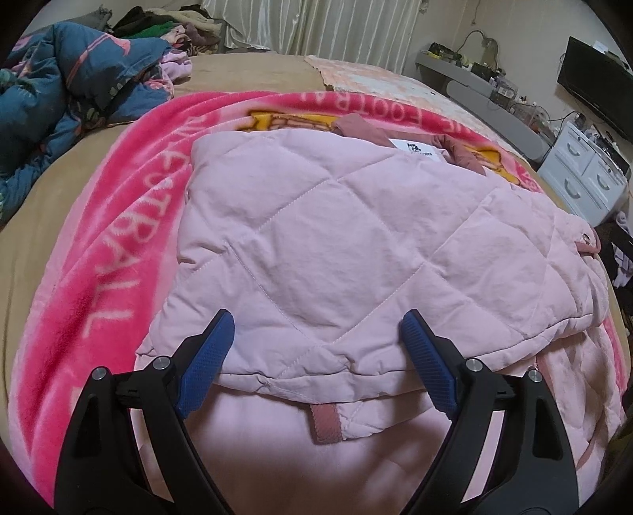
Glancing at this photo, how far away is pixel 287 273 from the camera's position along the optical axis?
4.35 inches

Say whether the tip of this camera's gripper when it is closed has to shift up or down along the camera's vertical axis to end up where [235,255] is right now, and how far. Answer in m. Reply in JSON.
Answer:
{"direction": "up", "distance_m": 0.033}

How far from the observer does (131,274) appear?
0.151 meters

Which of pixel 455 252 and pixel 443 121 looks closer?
pixel 455 252

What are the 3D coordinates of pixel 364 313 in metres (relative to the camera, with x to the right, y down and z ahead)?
(0.022, 0.028, 0.106)

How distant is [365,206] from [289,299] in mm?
66

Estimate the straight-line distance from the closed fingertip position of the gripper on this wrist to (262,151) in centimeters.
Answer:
11.0

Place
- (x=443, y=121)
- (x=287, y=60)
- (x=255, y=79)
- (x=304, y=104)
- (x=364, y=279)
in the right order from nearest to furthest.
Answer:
(x=364, y=279) → (x=304, y=104) → (x=443, y=121) → (x=255, y=79) → (x=287, y=60)

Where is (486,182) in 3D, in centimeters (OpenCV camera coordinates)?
(14.8, -6.0, 16.8)

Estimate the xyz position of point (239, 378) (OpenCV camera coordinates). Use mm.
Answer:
(-32, 53, 89)

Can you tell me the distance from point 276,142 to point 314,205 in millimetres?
65

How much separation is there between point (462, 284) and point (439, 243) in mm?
27

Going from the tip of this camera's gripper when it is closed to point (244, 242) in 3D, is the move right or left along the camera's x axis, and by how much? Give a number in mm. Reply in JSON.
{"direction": "left", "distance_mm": 35}

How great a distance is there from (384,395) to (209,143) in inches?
7.92

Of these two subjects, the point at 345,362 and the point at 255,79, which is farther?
the point at 255,79

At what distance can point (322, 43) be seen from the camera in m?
1.678

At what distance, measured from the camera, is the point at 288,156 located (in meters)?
0.147

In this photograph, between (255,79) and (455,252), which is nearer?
(455,252)

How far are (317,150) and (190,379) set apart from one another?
146mm

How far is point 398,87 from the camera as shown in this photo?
2.605 feet

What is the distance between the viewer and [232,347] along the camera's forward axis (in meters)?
0.095

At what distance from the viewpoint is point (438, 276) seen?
11.3cm

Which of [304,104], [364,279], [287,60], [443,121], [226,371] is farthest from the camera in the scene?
[287,60]

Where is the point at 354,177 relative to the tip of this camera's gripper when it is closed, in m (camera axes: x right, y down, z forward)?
(0.023, -0.080, 0.012)

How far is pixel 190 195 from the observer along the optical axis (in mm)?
139

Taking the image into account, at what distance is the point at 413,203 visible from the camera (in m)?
0.135

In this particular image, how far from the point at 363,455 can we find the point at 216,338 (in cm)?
9.0
